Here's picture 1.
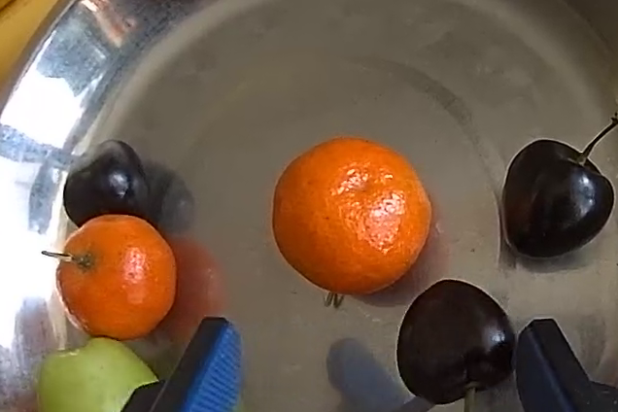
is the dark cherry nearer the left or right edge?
right

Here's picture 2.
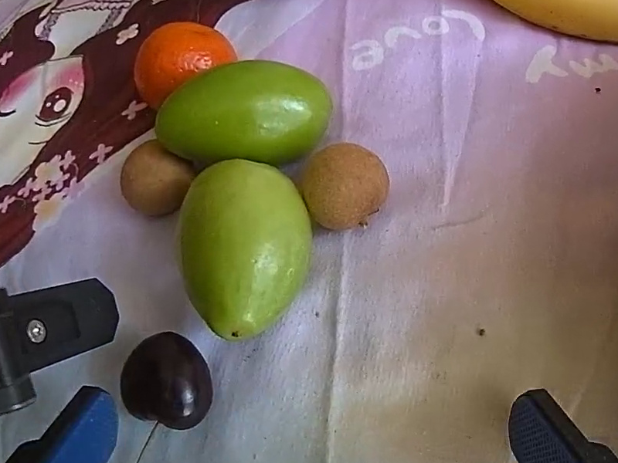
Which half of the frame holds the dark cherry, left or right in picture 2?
left

